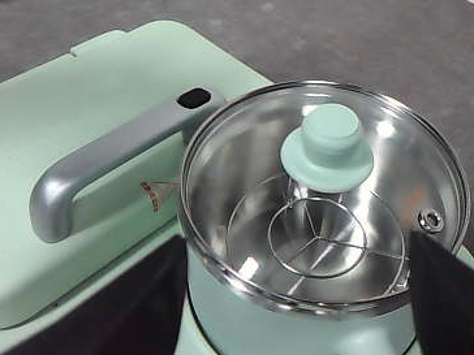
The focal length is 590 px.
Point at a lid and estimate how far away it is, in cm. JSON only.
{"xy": [310, 178], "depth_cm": 29.7}
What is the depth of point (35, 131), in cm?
40.4
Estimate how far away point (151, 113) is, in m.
0.37
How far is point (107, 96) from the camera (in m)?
0.44
